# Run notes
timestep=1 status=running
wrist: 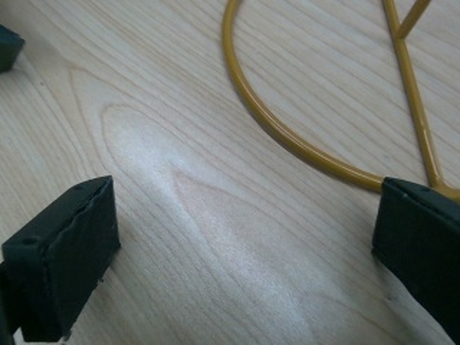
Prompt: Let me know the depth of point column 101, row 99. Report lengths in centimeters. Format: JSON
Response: {"estimate_cm": 12.2}

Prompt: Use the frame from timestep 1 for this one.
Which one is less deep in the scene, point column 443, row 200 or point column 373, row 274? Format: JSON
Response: {"estimate": "point column 443, row 200"}

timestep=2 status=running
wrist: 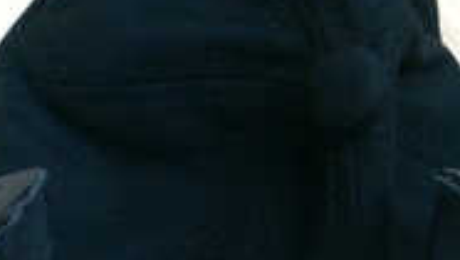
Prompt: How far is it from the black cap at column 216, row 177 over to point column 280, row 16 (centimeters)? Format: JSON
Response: {"estimate_cm": 4.1}

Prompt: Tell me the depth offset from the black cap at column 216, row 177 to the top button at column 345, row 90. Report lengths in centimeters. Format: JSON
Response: {"estimate_cm": -3.0}

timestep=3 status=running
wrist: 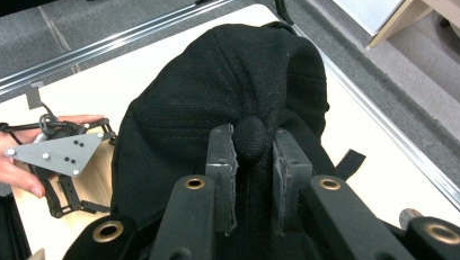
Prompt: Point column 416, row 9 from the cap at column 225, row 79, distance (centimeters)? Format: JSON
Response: {"estimate_cm": 168.8}

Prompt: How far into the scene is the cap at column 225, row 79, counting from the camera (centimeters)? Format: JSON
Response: {"estimate_cm": 11.2}

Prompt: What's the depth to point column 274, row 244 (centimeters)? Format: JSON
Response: {"estimate_cm": 9.2}

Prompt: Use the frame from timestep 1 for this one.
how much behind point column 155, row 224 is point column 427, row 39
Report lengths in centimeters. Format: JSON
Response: {"estimate_cm": 4.4}

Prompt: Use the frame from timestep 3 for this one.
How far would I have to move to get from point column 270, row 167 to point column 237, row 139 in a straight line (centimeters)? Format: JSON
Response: {"estimate_cm": 1.7}

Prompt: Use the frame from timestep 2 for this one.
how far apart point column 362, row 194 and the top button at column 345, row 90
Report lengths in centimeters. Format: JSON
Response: {"estimate_cm": 2.0}

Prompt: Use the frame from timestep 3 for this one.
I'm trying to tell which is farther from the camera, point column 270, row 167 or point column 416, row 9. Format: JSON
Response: {"estimate": "point column 416, row 9"}

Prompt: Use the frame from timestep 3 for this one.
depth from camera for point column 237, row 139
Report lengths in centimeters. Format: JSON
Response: {"estimate_cm": 9.7}

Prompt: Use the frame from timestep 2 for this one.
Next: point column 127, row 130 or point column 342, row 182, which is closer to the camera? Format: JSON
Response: {"estimate": "point column 342, row 182"}

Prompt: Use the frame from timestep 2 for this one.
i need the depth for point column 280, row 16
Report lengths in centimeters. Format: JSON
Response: {"estimate_cm": 11.7}

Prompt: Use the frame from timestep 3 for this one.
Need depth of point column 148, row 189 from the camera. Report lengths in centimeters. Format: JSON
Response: {"estimate_cm": 13.1}

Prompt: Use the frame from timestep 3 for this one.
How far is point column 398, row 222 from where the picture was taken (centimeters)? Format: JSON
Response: {"estimate_cm": 40.4}

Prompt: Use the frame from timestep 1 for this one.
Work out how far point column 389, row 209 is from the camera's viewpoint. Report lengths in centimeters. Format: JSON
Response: {"estimate_cm": 8.2}

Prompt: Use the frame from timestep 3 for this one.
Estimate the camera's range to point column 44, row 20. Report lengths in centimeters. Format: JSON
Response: {"estimate_cm": 132.0}

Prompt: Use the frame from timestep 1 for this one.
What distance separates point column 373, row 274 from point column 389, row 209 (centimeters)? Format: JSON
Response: {"estimate_cm": 2.6}

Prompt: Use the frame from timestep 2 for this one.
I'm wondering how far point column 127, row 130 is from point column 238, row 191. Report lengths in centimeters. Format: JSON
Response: {"estimate_cm": 3.1}

